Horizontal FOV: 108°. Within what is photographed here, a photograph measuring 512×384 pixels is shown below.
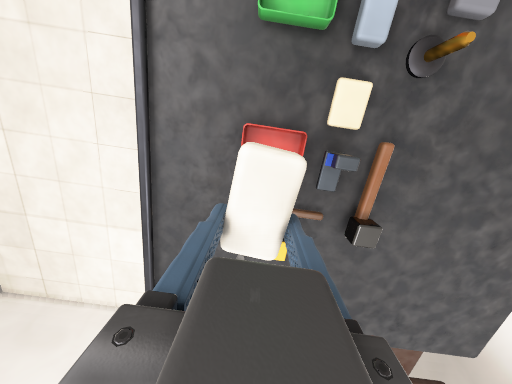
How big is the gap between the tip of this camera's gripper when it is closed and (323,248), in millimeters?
389

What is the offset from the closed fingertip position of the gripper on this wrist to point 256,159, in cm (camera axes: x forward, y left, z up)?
(-4.3, -0.1, 4.4)

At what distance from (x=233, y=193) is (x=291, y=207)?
0.144 feet

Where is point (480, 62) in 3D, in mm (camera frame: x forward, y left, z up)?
(354, -430, 248)

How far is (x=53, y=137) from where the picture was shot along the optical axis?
1.187 m

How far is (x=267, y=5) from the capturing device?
0.333 meters

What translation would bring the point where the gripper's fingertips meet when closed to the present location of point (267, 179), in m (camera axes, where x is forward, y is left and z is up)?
(-0.039, -0.008, 0.031)

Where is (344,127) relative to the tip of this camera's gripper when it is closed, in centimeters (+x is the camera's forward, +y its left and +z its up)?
(21.8, -18.4, 15.7)

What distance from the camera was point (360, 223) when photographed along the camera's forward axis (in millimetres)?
408

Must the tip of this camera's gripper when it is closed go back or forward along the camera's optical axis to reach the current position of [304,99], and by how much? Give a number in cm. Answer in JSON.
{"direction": "forward", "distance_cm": 21.4}

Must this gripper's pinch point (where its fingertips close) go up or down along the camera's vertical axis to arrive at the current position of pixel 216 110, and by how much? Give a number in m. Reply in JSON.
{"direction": "up", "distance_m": 0.195}

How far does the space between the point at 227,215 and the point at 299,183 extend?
0.058 m

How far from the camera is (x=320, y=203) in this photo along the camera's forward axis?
0.450 meters

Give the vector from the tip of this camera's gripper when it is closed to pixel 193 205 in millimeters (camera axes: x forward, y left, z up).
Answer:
(293, 155, -11)

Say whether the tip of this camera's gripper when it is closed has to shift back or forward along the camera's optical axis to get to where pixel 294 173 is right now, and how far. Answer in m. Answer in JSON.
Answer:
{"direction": "back", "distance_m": 0.041}

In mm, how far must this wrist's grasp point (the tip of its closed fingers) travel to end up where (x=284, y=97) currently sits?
310

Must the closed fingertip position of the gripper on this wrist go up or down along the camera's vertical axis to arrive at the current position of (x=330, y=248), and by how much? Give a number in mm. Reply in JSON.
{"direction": "down", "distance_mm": 127}

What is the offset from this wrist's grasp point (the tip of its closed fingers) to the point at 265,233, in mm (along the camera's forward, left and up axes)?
(-26, -7, -9)

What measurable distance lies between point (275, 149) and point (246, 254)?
0.085 meters

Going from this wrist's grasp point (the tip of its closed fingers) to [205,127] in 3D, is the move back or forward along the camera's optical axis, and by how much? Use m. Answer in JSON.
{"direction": "forward", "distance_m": 0.236}
